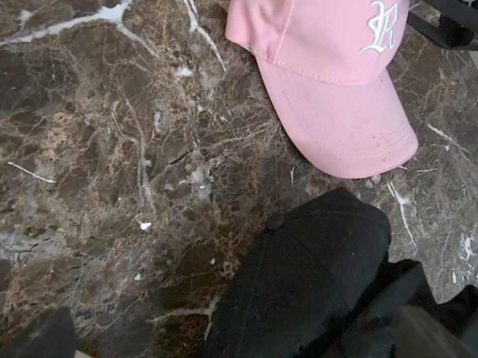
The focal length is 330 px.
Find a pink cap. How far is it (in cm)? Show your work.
Position in the image: (319, 4)
Opposite edges: (239, 44), (402, 36)
Apparent size = √((402 - 239)² + (44 - 36)²) = 163 px
Real size ≈ 13.6 cm
Depth = focal length × real size / apparent size = 330 × 13.6 / 163 = 27.5 cm
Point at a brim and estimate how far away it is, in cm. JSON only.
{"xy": [349, 129], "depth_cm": 30.1}
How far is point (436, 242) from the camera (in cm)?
37.3
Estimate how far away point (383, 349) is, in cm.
18.2
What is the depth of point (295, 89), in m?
0.295
